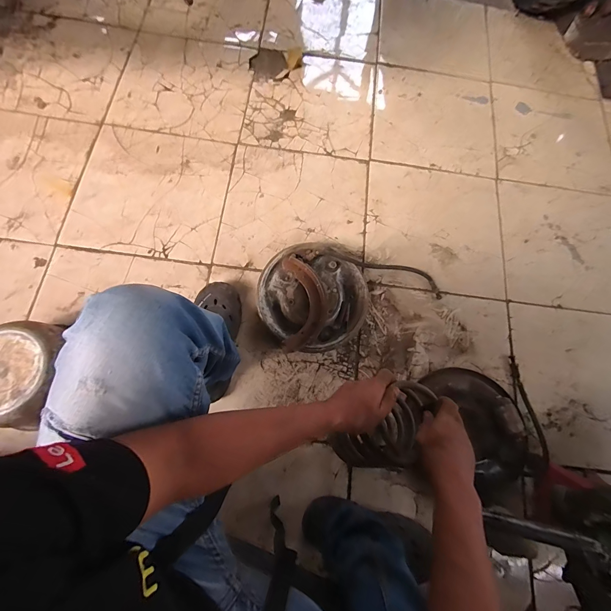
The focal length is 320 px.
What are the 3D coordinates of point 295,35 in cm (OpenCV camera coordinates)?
(-3.5, -94.3, 112.1)

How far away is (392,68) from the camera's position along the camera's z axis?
3.624ft

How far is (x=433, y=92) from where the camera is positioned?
1.082m

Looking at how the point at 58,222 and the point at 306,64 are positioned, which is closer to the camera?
the point at 58,222

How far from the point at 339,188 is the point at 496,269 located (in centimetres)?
50.2

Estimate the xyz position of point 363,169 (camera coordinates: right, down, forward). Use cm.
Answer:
(17.6, -41.6, 97.8)

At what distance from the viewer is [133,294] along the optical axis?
1.118 feet

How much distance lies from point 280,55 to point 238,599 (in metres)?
1.397

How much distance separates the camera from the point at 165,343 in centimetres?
33.9

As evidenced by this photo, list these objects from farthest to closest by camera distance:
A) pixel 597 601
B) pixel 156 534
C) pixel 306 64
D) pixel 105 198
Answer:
pixel 306 64, pixel 105 198, pixel 597 601, pixel 156 534

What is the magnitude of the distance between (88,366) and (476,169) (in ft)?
3.687

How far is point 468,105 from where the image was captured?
1069 mm

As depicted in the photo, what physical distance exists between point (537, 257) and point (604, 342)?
27.6 centimetres

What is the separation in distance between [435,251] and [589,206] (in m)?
0.533

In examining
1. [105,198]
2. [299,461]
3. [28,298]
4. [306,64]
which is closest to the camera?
[299,461]

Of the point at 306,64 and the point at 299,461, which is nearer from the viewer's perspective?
the point at 299,461

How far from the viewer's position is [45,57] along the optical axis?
40.44 inches

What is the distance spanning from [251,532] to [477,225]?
0.979m

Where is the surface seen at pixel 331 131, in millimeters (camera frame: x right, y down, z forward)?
(84, -551, 1016)

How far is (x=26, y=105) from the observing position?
981 mm

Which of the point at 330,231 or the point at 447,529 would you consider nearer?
the point at 447,529

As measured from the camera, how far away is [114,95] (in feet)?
3.305

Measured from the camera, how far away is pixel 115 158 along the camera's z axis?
94.4 cm
